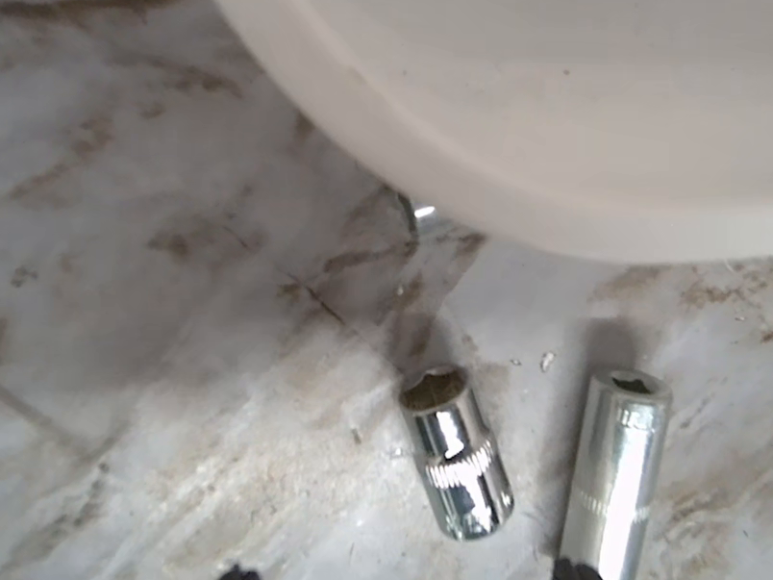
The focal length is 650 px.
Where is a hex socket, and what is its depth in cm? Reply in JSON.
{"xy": [631, 400], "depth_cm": 12.9}
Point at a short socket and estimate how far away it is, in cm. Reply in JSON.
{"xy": [458, 457], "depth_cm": 12.2}
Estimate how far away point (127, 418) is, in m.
0.12
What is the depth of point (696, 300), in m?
0.14
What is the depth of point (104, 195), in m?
0.11
